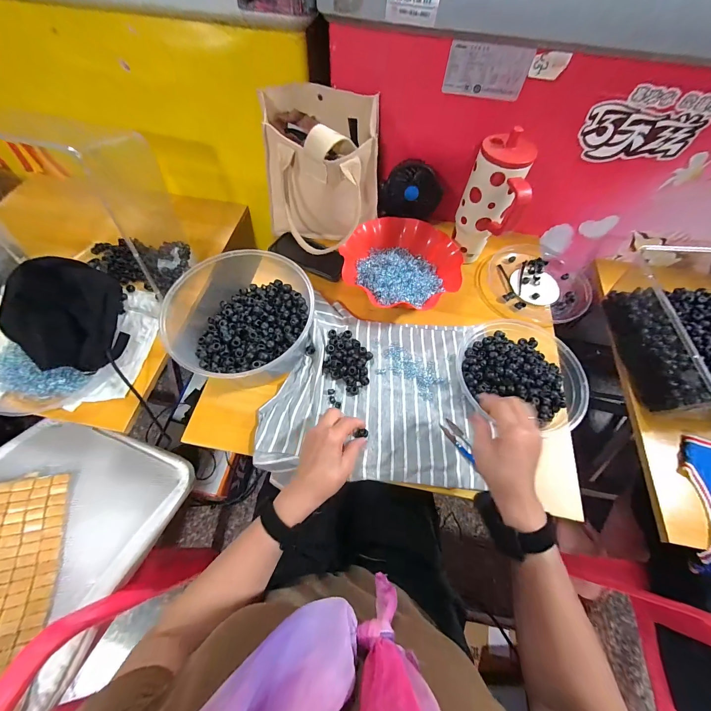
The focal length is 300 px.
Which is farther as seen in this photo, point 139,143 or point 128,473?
point 128,473

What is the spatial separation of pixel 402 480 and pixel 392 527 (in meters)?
0.097

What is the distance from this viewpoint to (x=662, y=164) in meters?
0.544

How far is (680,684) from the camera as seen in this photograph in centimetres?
48.2

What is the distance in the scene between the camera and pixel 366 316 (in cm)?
58.4

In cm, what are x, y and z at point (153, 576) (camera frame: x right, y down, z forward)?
(-41.0, 44.9, 61.2)

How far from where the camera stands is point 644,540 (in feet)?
2.051

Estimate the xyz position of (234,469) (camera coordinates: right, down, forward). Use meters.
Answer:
(-0.316, 0.298, 0.785)

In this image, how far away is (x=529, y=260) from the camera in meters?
0.651

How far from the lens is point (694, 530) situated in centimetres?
48.0

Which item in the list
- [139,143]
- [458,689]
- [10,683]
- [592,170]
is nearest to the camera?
[458,689]

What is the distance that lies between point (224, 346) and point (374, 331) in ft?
0.835

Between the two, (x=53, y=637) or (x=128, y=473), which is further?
(x=128, y=473)

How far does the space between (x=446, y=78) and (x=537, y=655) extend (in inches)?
30.99

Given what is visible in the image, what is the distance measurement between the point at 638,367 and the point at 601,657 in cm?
46.6

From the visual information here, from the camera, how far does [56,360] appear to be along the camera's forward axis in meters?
0.464

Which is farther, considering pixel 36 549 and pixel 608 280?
pixel 608 280

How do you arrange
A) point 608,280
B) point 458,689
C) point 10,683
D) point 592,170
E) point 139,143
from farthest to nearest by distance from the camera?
point 608,280 → point 592,170 → point 139,143 → point 10,683 → point 458,689

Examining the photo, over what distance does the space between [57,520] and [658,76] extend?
125.4cm

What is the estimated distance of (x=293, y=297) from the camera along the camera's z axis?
0.516 metres

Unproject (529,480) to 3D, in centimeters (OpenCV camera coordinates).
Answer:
(19.6, 14.0, 33.8)

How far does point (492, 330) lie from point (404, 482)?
1.014ft

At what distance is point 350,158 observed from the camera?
464mm
